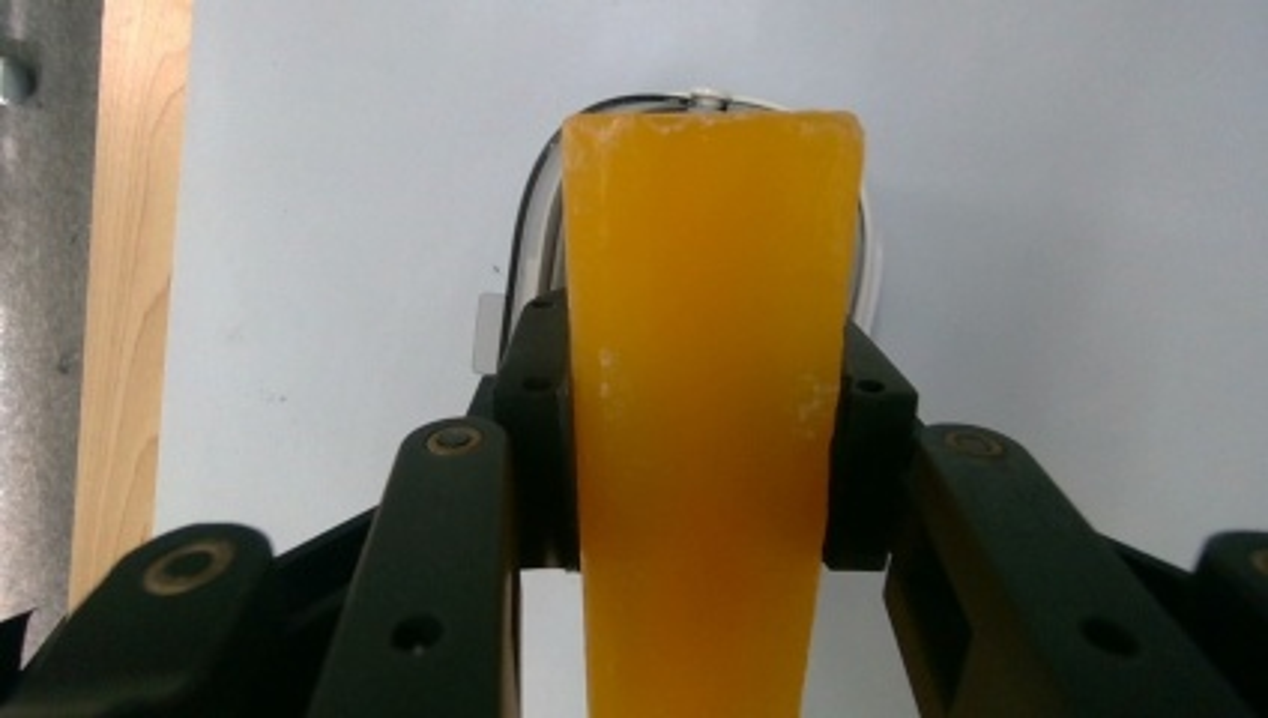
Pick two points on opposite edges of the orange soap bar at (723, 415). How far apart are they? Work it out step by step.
Real span ≈ 3.2 cm
Opposite edges: (575, 415), (832, 415)
Apparent span = 832 - 575 = 257 px
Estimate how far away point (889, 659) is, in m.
0.21
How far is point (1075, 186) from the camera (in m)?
0.18
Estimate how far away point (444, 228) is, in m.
0.23
